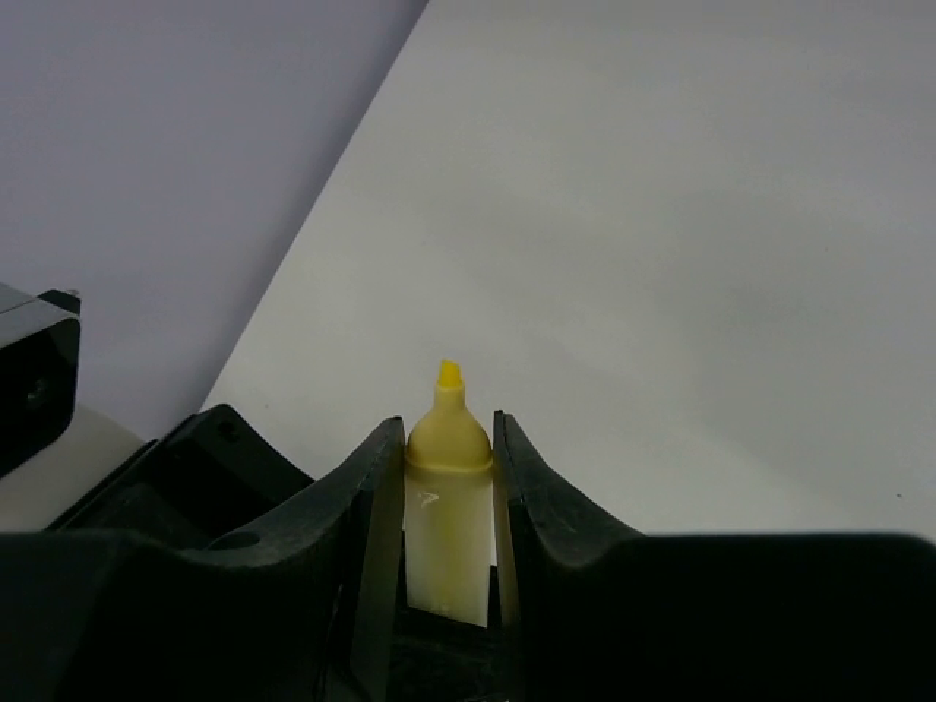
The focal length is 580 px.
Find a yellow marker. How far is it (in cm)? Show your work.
Position in the image: (449, 518)
Opposite edges: (448, 360), (448, 616)
Size in pixels = 616 - 360 = 256 px
True size ≈ 6.9 cm
Depth = focal length × true size / size in pixels = 580 × 6.9 / 256 = 15.6 cm
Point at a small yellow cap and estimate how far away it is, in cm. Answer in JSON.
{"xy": [449, 373], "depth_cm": 14.7}
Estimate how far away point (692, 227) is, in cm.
32.3
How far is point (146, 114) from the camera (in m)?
0.481
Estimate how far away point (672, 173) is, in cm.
34.2
